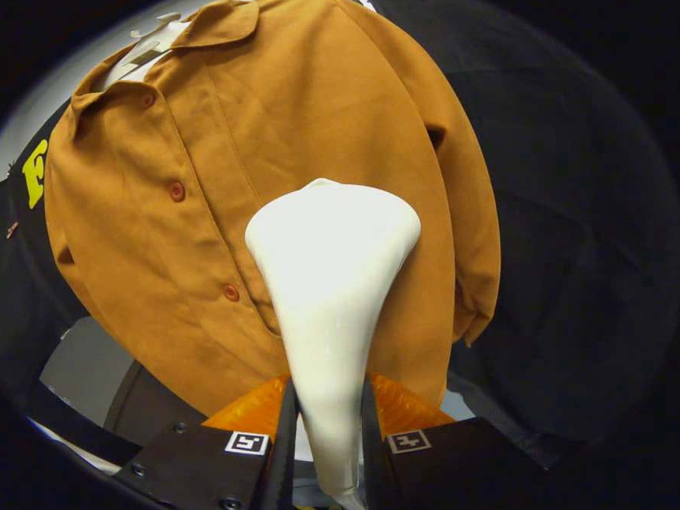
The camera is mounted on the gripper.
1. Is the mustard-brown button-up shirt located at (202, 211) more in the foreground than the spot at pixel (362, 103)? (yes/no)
No.
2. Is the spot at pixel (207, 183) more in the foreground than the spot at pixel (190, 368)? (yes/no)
Yes.
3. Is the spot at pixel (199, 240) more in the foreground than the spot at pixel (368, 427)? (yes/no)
No.
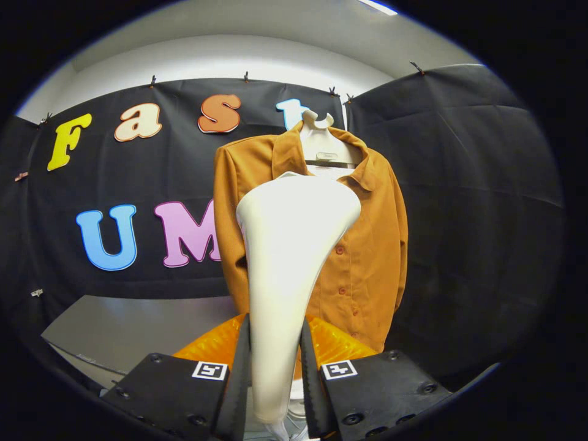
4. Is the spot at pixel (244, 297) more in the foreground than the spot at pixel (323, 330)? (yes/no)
No.
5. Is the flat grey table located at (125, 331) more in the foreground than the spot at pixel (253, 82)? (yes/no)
Yes.
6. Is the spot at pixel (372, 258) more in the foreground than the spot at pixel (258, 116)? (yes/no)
Yes.
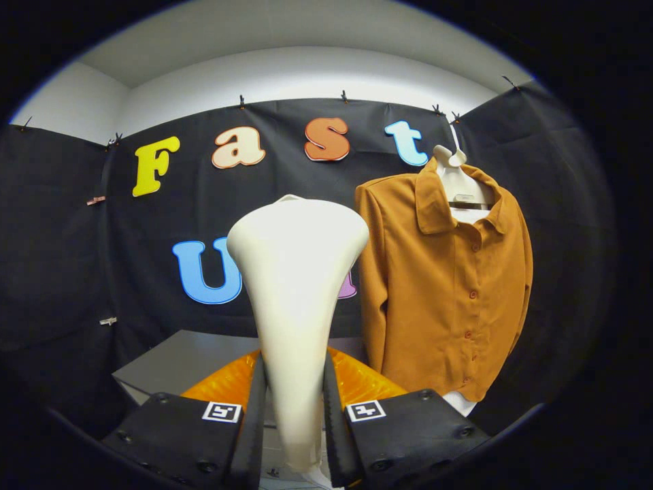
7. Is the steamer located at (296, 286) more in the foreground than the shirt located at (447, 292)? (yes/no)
Yes.
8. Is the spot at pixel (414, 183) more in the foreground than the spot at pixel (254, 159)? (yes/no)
Yes.
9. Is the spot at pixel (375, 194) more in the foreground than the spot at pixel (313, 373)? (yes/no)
No.
